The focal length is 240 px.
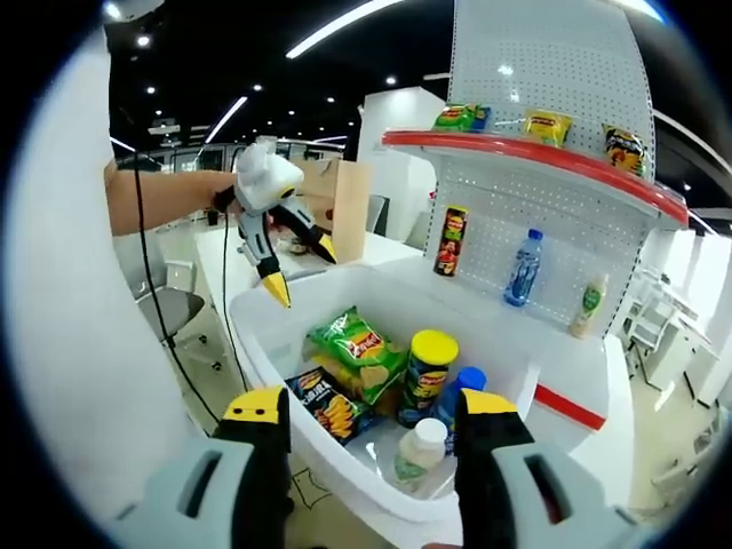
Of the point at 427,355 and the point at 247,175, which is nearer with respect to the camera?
the point at 247,175

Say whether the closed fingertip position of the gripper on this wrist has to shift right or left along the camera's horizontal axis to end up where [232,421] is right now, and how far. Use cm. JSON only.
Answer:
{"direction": "left", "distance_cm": 6.6}

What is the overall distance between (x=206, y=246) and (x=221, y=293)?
63.6cm

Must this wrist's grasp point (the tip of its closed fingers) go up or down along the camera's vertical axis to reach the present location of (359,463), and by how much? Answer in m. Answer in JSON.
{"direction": "down", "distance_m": 0.095}

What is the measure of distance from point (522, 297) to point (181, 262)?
1.699m

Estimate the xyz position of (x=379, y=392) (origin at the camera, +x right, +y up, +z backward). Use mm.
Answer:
(2, -196, -368)

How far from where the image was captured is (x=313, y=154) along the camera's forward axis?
5.515m

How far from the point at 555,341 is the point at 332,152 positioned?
592.3 centimetres

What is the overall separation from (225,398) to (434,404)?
126.0 cm

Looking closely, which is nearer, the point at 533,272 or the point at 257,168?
the point at 257,168

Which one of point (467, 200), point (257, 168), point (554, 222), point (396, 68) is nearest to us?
point (257, 168)

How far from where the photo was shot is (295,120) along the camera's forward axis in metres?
4.464

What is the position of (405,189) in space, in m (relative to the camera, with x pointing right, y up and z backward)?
(0.370, 1.139, -3.067)

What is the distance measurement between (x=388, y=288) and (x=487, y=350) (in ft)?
0.750

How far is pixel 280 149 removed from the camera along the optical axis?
214.96 inches

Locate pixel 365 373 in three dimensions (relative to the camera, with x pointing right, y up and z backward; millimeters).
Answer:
(-20, -165, -379)

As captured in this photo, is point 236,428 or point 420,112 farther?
point 420,112

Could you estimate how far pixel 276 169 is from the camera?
240 millimetres

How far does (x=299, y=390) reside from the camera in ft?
1.330

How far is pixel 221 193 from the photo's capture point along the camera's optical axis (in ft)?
0.863

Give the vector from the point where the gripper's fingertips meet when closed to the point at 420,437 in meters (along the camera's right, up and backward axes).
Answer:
(0.037, -0.128, -0.097)

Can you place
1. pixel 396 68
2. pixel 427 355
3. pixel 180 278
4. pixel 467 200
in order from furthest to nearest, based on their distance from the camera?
pixel 396 68 → pixel 180 278 → pixel 467 200 → pixel 427 355

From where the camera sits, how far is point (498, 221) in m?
0.654

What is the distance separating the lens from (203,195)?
26.4 cm

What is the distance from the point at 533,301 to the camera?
0.592 meters

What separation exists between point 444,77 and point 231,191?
128.92 inches

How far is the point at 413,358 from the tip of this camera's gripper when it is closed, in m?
0.218
